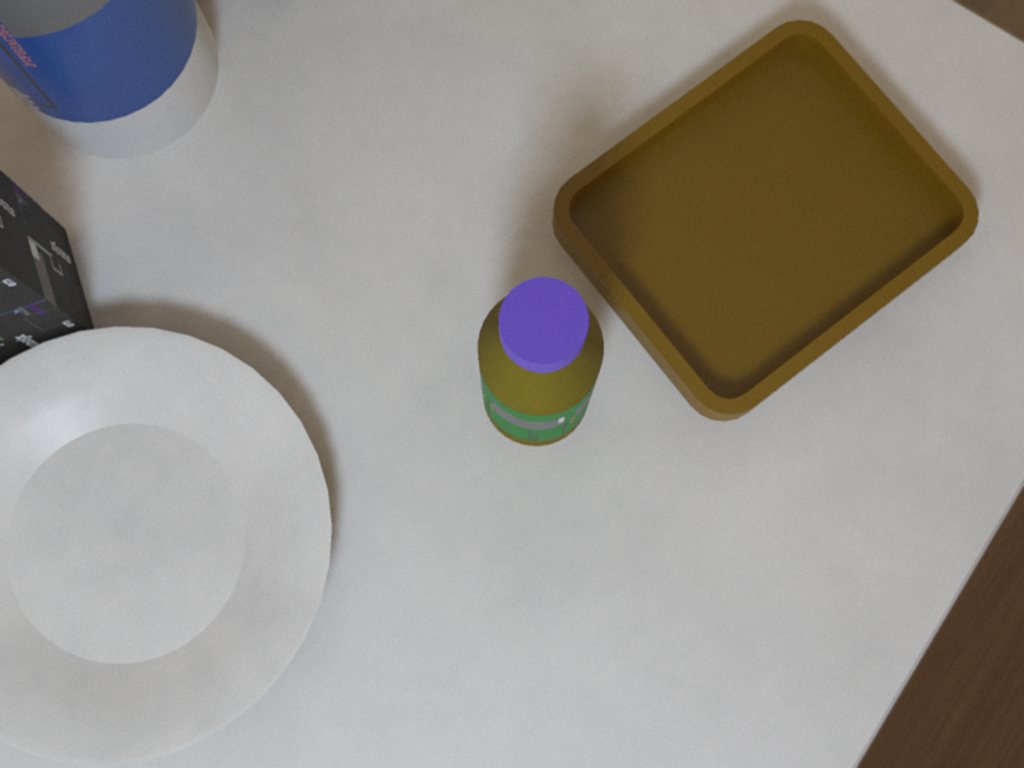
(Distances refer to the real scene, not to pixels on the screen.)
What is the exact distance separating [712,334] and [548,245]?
8.3 centimetres

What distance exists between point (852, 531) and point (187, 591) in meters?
0.28

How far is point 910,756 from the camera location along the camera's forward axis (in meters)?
0.90

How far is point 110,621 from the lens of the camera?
509mm

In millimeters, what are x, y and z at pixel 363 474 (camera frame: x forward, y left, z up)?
(526, 64, -39)

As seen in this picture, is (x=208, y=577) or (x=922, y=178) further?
(x=922, y=178)

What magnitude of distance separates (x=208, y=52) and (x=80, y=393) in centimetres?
16.1

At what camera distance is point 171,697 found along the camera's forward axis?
49.5cm

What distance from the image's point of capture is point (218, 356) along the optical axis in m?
0.52

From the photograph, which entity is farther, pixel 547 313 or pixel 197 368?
pixel 197 368

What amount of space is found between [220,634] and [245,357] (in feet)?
0.39

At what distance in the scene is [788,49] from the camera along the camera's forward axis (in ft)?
1.84

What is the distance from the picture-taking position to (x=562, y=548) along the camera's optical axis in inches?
20.46

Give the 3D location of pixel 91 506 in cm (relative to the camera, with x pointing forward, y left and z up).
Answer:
(51.9, 17.8, -5.2)

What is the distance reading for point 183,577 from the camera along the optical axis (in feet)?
1.68

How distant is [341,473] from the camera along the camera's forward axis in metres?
0.53

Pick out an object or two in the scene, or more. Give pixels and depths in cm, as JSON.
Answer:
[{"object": "bottle", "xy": [539, 361], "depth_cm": 40.5}]

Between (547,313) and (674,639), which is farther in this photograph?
(674,639)
